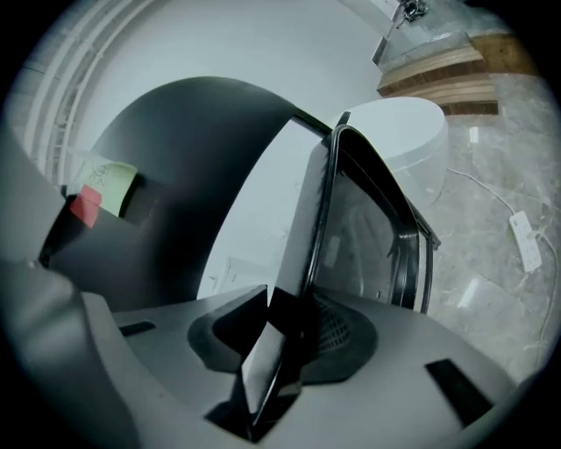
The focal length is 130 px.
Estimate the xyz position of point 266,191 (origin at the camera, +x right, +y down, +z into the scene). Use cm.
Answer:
(-9.8, -20.7, 91.7)

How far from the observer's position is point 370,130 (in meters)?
0.431

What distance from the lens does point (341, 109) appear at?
2.745 ft

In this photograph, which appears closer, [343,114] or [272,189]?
[343,114]

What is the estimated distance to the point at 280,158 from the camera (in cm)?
86.9

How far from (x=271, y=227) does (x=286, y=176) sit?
0.393 m

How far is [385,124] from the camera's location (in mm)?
372

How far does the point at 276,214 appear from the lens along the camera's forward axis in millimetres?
984

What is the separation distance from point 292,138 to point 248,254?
931 millimetres

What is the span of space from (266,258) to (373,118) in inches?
44.49

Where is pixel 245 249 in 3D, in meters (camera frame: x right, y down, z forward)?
(-0.275, 0.224, 1.009)

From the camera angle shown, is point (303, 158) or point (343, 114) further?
point (303, 158)

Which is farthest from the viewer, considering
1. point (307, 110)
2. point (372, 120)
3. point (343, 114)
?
point (307, 110)

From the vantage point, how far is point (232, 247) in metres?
0.977

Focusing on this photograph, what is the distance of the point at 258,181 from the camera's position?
2.890ft

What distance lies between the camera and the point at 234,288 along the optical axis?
2.216 ft

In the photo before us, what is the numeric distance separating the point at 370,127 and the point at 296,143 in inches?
20.71
